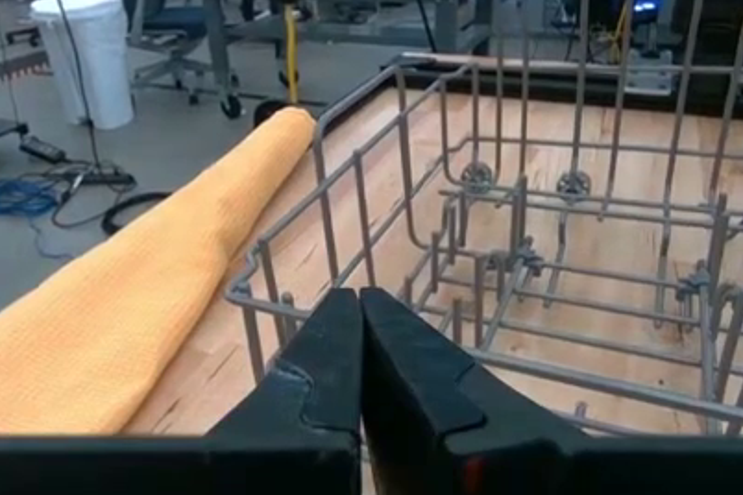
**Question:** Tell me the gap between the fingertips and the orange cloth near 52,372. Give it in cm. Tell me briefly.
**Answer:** Around 23.9 centimeters, I'd say.

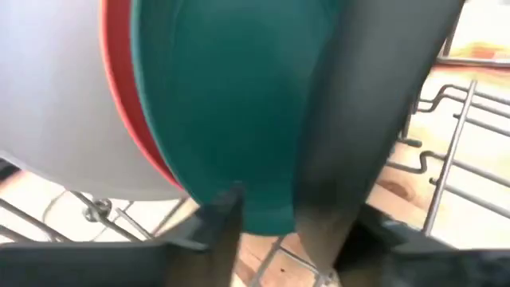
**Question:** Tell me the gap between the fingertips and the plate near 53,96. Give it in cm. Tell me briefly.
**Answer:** Around 12.3 centimeters, I'd say.

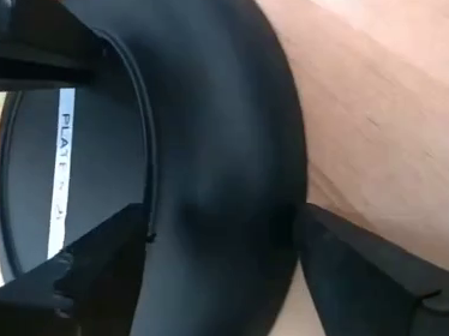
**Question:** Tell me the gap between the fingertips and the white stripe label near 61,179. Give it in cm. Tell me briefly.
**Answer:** Around 7.5 centimeters, I'd say.

